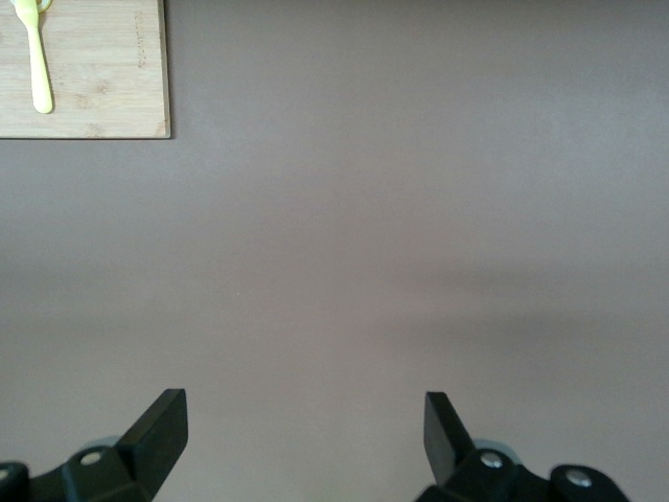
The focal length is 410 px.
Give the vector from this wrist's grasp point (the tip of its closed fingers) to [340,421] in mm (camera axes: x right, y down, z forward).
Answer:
(16, 205, 466)

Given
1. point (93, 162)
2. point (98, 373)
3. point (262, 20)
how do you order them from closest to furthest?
point (262, 20) < point (93, 162) < point (98, 373)

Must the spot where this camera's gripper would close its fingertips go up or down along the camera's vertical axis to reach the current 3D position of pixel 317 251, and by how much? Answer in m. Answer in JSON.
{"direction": "up", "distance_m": 0.061}

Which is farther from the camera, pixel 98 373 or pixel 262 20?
pixel 98 373

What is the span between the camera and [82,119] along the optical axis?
549 mm

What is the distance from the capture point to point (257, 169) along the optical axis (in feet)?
1.854

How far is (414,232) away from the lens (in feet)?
1.894

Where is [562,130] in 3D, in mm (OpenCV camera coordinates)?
(310, -168, 550)

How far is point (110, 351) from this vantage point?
615mm

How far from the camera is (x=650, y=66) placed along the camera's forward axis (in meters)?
0.535

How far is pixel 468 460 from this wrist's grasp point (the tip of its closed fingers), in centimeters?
7.3

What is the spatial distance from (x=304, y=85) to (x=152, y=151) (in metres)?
0.232

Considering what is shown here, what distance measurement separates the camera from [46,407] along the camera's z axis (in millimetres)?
632

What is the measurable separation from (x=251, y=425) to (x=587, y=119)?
66.3 cm

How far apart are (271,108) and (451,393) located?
496 millimetres

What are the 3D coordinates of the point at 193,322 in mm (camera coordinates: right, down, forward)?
(-215, 105, 605)

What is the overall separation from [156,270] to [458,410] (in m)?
0.504

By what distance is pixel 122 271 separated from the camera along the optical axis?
0.593 meters

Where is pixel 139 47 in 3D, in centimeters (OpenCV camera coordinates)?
(-26.2, -27.2, 53.1)

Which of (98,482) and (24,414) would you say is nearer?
(98,482)

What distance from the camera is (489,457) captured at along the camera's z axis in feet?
0.343

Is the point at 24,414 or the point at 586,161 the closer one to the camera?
the point at 586,161

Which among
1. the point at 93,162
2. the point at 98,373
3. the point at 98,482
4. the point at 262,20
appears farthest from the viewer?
the point at 98,373

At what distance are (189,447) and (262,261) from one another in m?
0.327

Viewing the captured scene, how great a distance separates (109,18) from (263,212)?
0.322 metres

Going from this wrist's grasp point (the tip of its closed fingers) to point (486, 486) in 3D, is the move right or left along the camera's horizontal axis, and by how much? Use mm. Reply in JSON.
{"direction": "right", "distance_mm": 46}

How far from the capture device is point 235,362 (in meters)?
0.615
